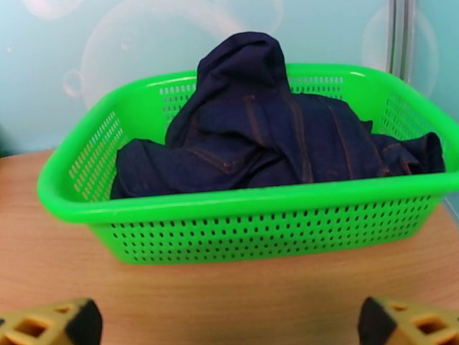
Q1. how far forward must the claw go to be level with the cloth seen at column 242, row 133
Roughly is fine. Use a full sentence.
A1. The remaining forward travel before the fingers are even with the cloth seen at column 242, row 133 is 21 centimeters.

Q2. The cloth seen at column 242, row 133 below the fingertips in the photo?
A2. No.

